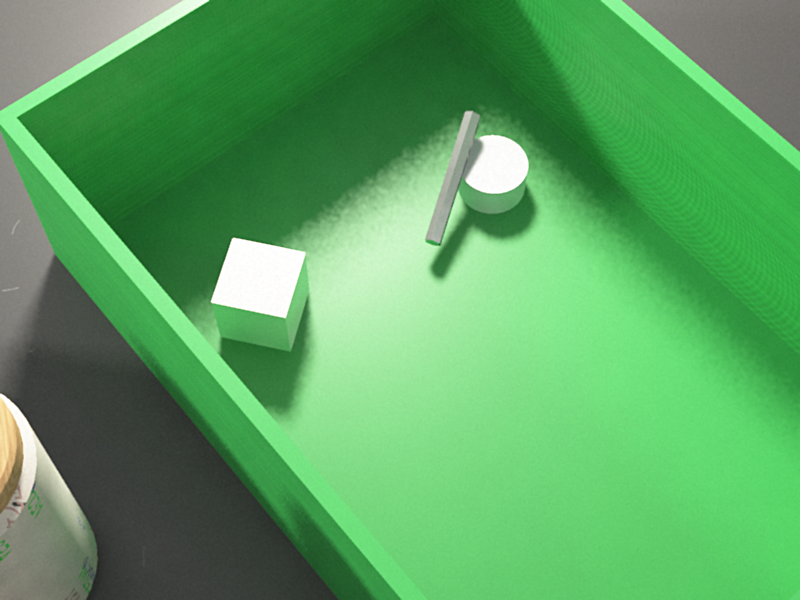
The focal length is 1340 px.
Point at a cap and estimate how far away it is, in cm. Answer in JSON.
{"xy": [494, 175], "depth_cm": 69.5}
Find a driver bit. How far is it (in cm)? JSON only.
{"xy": [452, 179], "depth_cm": 68.8}
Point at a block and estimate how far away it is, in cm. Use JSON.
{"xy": [261, 294], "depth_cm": 64.3}
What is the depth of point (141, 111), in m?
0.65
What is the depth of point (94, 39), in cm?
76.7
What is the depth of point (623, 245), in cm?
69.9
